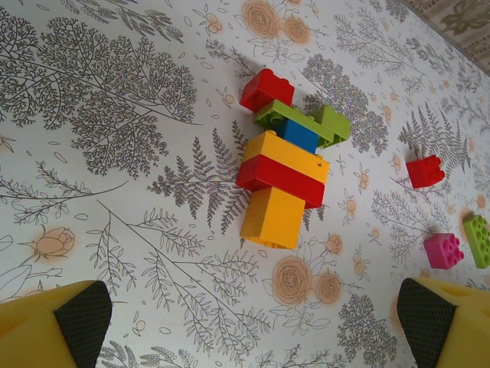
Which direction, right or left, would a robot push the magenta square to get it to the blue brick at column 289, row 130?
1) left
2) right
1
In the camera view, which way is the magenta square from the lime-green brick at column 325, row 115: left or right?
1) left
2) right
2
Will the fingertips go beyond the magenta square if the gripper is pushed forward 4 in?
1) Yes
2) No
2
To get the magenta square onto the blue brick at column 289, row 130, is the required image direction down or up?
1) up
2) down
1
